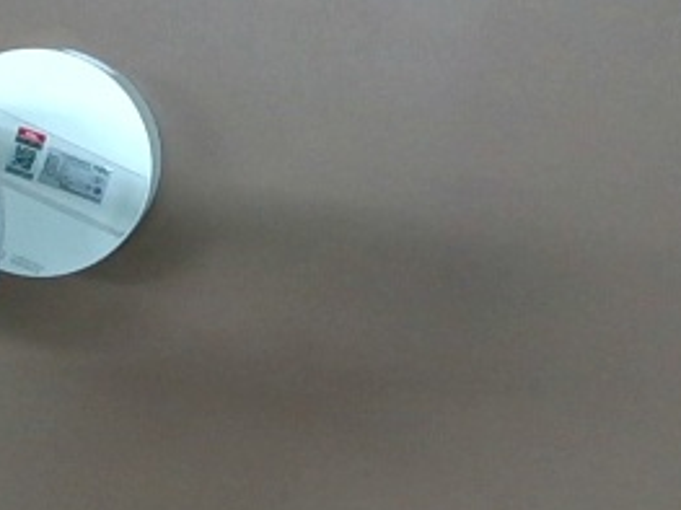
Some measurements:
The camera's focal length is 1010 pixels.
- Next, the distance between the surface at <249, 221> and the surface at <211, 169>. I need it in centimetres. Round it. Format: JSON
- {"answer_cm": 4}
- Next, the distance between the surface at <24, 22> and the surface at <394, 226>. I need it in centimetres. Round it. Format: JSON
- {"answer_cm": 23}
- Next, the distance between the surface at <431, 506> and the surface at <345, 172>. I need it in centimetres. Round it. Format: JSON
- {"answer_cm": 20}
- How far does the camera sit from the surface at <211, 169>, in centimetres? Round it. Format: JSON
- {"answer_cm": 54}
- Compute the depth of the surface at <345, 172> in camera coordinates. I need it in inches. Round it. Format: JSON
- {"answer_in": 21}
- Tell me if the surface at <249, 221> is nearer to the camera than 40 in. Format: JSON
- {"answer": true}
